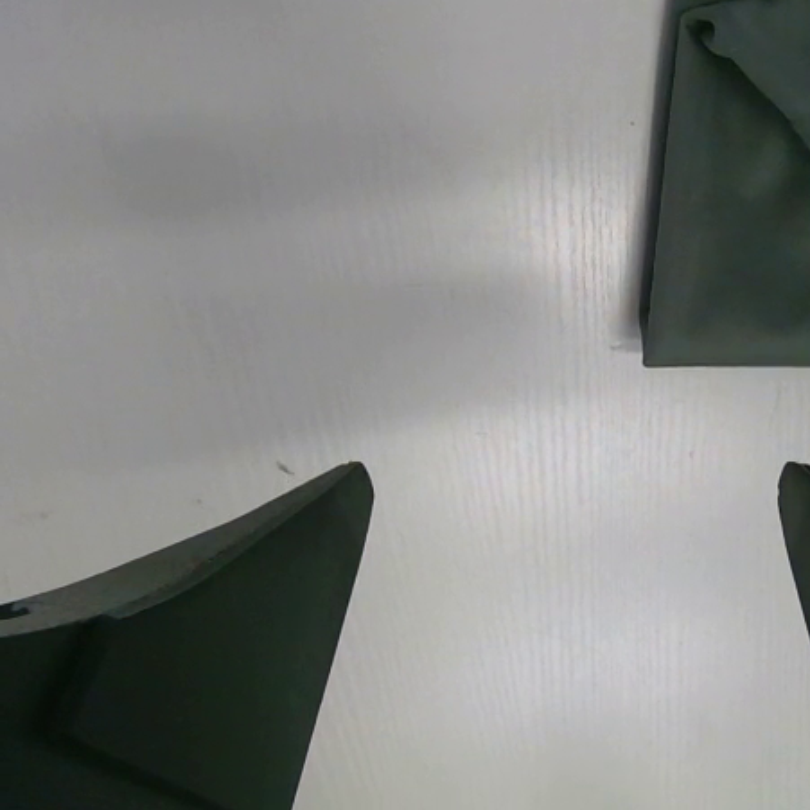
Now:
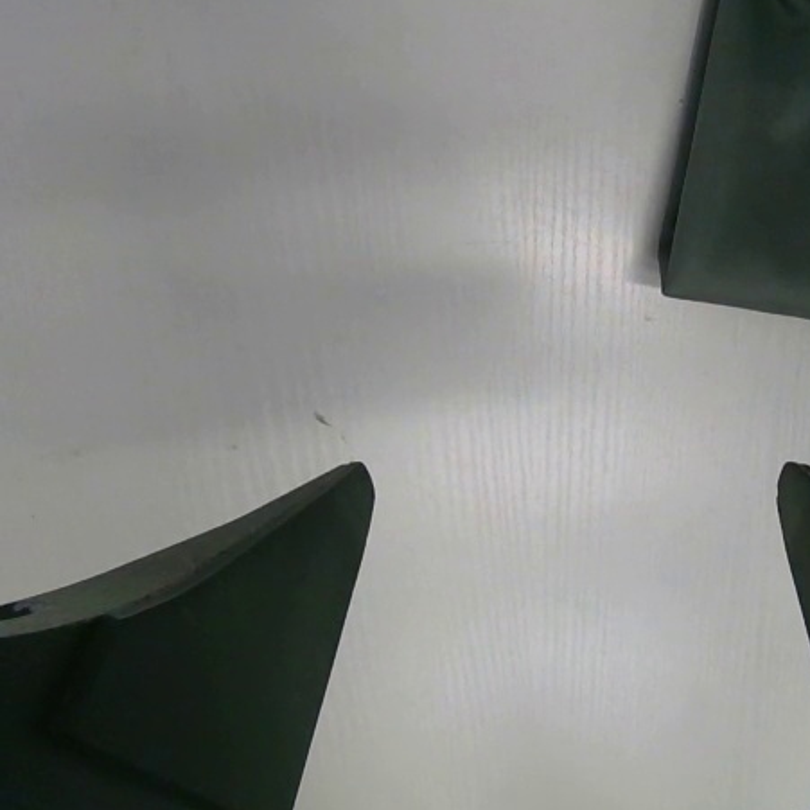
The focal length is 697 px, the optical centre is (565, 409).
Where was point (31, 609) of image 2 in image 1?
on the gripper
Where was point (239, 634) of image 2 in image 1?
on the gripper
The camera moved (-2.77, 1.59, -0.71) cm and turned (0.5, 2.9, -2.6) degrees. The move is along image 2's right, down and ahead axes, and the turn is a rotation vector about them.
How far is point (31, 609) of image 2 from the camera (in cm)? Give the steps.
Same point in image 1: it moves with the camera, so can't triangulate
Depth: about 7.6 cm
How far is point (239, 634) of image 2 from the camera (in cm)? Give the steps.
Same point in image 1: it moves with the camera, so can't triangulate
Depth: about 9.3 cm
